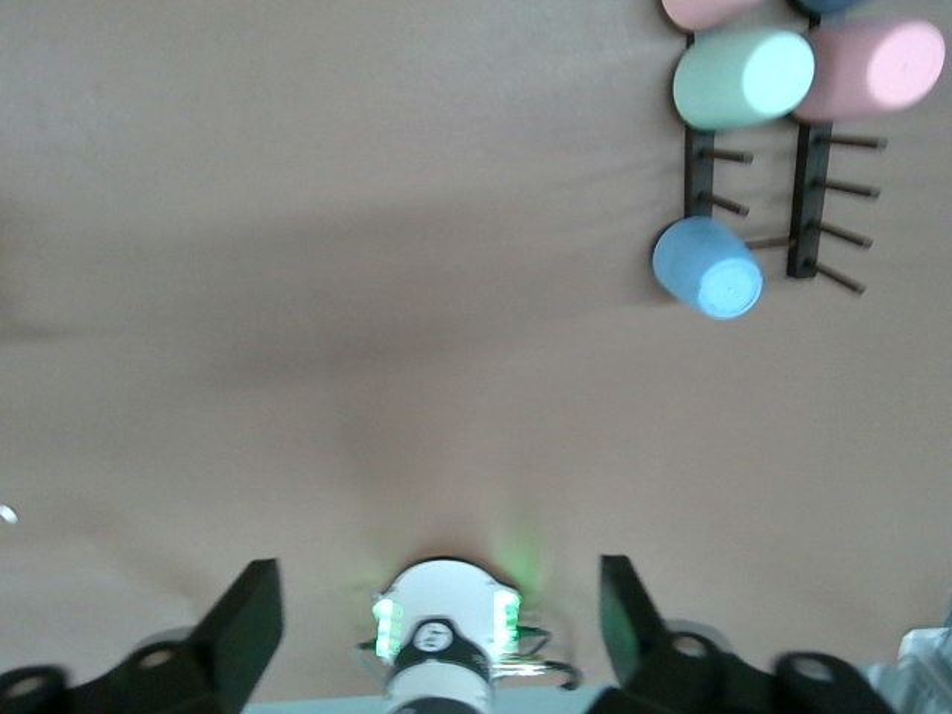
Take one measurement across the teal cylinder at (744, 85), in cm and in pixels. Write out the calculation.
Physical size ~ 6.9 cm
Edge pixels: (738, 33), (749, 126)
Size in the image = sqrt((749 - 738)**2 + (126 - 33)**2) = 94 px
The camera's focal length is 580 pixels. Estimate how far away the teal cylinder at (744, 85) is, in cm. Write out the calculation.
Depth = focal length * physical size / size in the image = 580 * 6.9 / 94 = 42.6 cm
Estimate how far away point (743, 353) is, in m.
0.62
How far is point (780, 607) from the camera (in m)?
0.78
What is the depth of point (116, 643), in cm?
81.7
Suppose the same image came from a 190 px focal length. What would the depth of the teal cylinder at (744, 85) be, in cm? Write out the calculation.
Depth = focal length * physical size / size in the image = 190 * 6.9 / 94 = 13.9 cm
